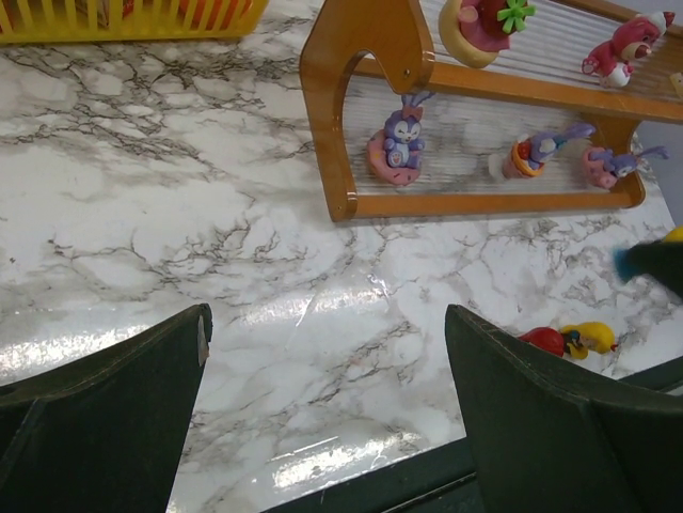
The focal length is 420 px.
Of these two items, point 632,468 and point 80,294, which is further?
point 80,294

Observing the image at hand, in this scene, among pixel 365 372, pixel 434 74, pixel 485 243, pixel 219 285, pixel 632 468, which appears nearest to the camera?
pixel 632 468

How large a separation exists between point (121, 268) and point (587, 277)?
1.783 feet

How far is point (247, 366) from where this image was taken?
33.4cm

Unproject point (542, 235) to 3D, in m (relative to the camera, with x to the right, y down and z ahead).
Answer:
(0.255, -0.033, 0.534)

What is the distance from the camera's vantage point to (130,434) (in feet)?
0.31

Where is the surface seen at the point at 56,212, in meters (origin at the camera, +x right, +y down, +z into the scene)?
(-0.215, -0.037, 0.308)

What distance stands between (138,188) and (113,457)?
0.29m

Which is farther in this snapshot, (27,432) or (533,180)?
(533,180)

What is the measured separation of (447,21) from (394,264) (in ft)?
0.71

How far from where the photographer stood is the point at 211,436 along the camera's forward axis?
308mm

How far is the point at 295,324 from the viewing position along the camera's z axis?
361 mm

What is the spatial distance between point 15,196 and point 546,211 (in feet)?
1.86

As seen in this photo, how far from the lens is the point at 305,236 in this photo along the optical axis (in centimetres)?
39.0

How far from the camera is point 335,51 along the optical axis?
0.37m

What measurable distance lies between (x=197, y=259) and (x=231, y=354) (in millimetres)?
82

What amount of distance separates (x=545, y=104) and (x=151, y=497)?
0.38 metres

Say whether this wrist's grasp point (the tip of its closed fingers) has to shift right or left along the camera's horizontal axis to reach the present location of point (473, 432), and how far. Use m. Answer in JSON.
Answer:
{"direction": "right", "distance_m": 0.043}

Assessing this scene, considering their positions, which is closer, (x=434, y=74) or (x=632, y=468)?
(x=632, y=468)

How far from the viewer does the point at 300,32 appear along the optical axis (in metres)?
0.46

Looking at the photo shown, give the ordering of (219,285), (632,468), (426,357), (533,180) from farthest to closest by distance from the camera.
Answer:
(533,180), (426,357), (219,285), (632,468)

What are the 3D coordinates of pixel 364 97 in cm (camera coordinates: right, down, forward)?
(2.3, -18.4, 46.9)

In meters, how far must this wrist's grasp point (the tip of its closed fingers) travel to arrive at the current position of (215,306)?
0.21

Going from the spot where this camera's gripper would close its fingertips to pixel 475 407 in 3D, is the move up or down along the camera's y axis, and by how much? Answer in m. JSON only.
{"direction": "down", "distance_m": 0.022}

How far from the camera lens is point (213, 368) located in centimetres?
32.3

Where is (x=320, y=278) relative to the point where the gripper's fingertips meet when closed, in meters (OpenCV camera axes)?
(-0.015, -0.003, 0.235)

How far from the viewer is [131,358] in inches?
3.78
